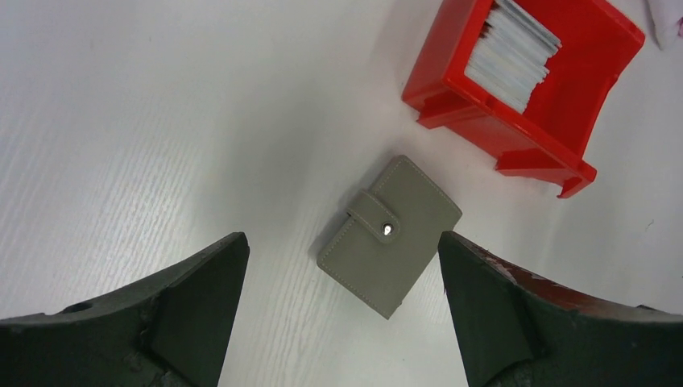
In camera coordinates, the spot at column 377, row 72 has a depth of 0.268 metres.
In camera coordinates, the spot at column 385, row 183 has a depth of 0.256 metres.
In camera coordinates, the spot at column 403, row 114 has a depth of 0.277 metres.
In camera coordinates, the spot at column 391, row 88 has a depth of 0.272 metres.
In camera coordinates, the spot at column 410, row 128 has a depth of 0.280 metres.
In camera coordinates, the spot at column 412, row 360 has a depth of 0.292 metres.
